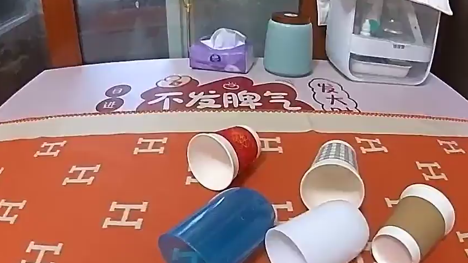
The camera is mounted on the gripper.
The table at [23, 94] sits 71.0 centimetres from the camera.
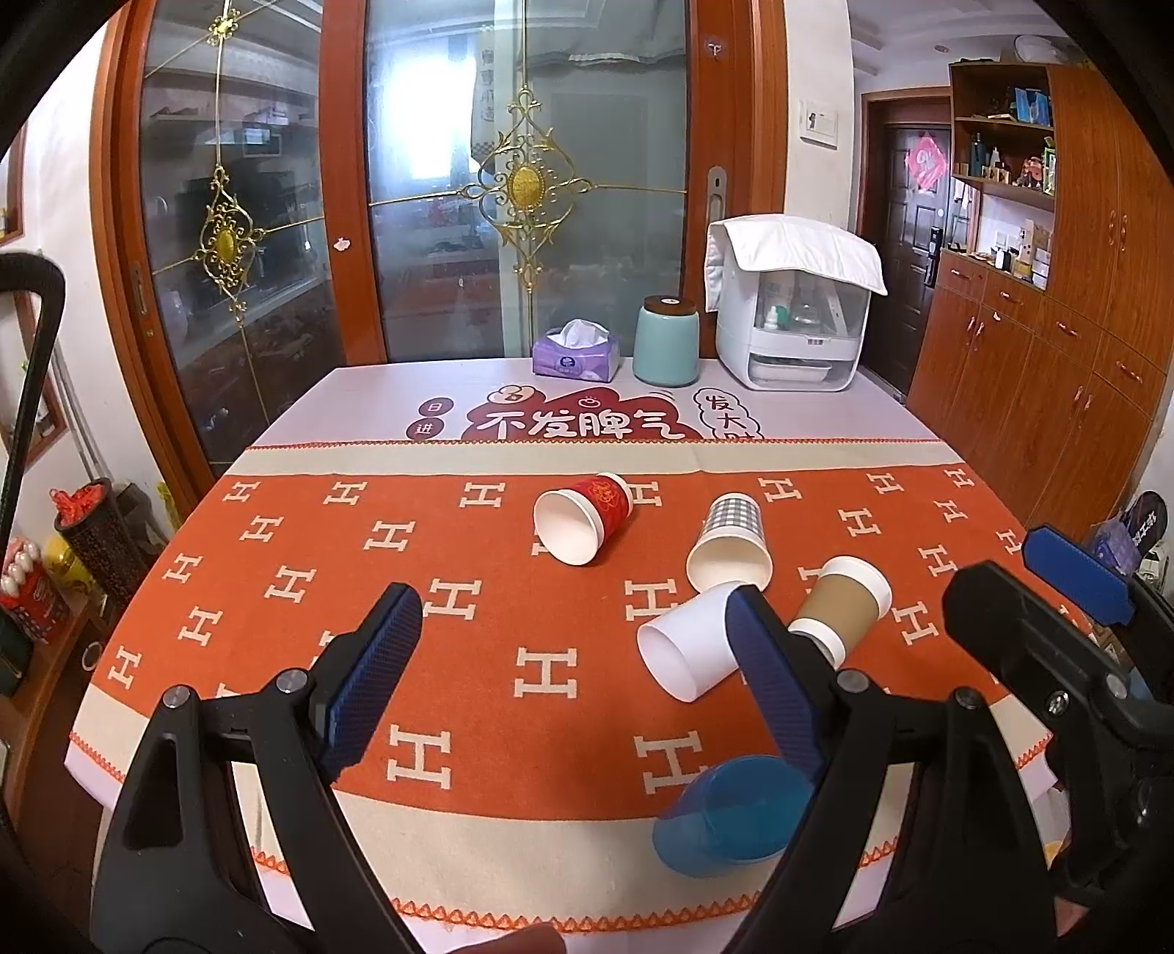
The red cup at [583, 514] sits 39.9 centimetres from the camera.
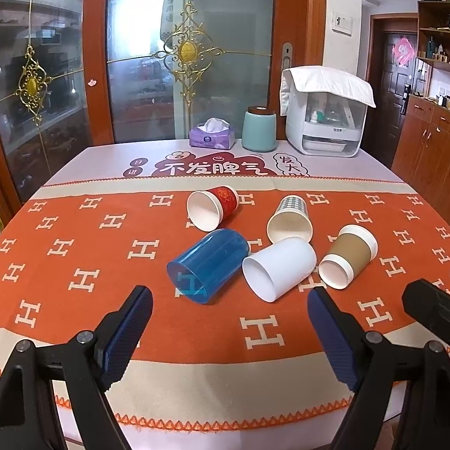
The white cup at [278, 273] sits 29.1 centimetres from the camera.
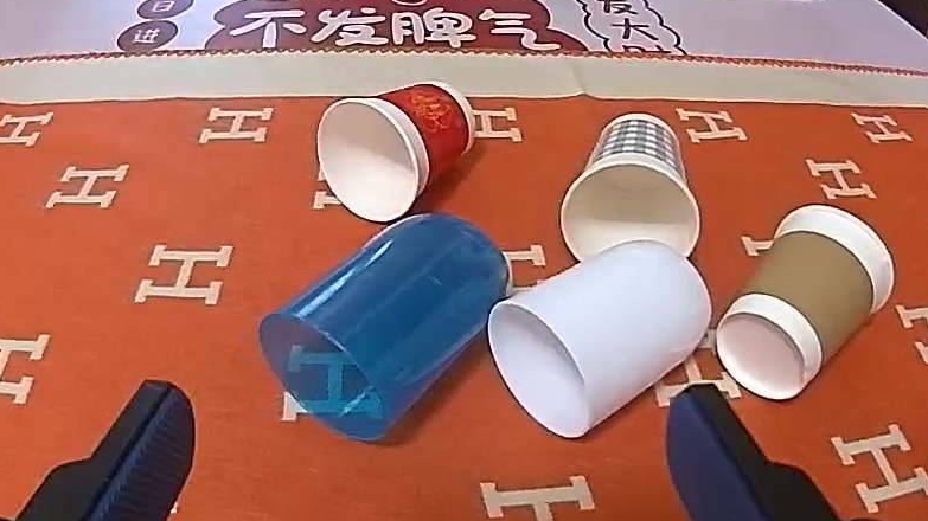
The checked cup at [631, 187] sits 37.6 centimetres from the camera.
